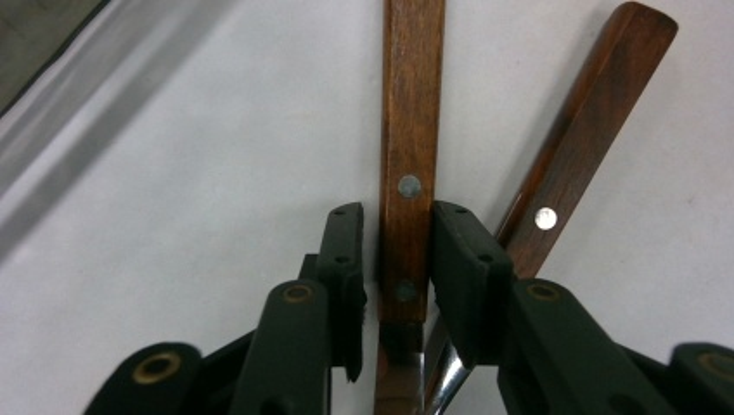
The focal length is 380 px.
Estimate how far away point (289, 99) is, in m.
0.106
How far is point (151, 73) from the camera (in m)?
0.104
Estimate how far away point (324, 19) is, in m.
0.104
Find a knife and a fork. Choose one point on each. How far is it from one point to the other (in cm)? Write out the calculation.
Knife: pixel (412, 156), depth: about 8.6 cm
Fork: pixel (587, 130), depth: about 9.8 cm
Gap across the image: about 4.8 cm
Depth gap = 9.8 - 8.6 = 1.2 cm
Distance = sqrt(gap across the image^2 + depth gap^2) = sqrt(4.8^2 + 1.2^2) = 4.9 cm
